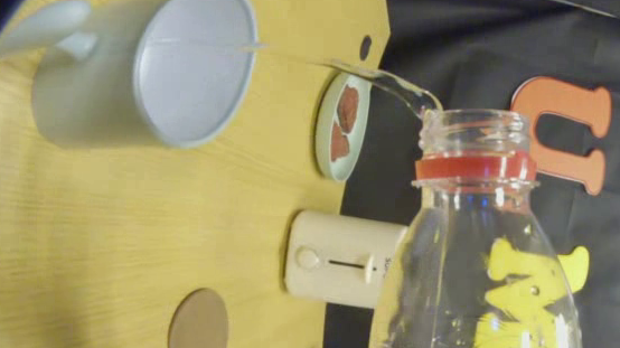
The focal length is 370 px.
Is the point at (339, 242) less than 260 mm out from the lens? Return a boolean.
False
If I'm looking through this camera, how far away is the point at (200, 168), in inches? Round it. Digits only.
12
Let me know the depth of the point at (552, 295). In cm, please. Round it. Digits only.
6
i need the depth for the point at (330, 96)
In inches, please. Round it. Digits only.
21
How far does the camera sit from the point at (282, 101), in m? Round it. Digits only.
0.43
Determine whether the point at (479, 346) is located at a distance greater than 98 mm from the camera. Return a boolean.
False
